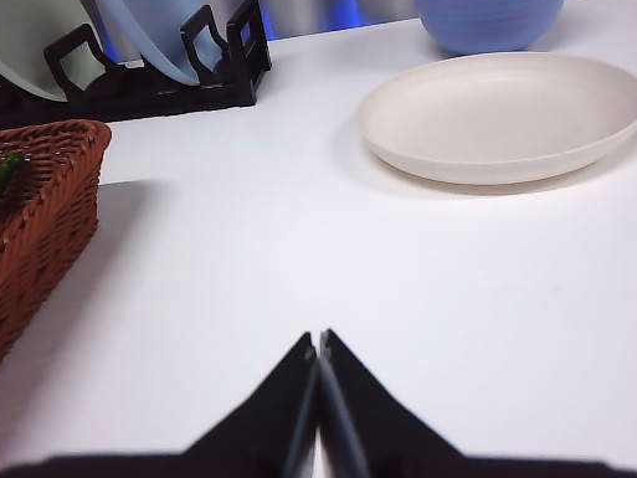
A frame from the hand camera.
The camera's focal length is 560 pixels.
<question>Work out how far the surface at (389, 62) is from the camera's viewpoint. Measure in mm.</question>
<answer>603 mm</answer>
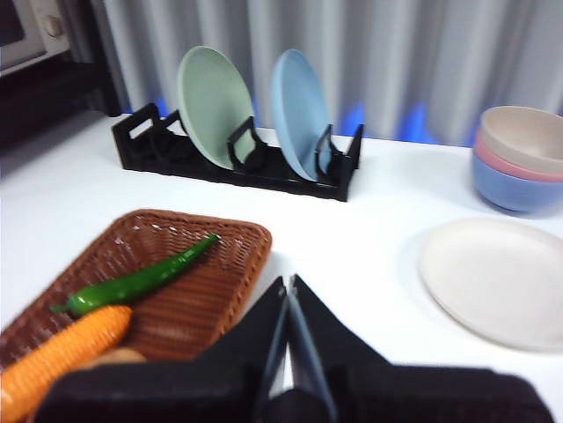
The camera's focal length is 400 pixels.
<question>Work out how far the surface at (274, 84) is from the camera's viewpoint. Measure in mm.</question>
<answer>536 mm</answer>
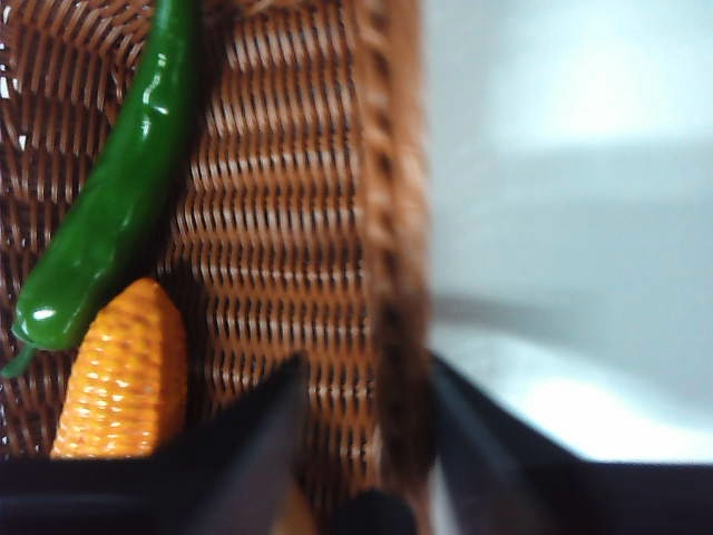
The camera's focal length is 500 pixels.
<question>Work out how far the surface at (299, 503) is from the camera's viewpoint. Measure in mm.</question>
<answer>180 mm</answer>
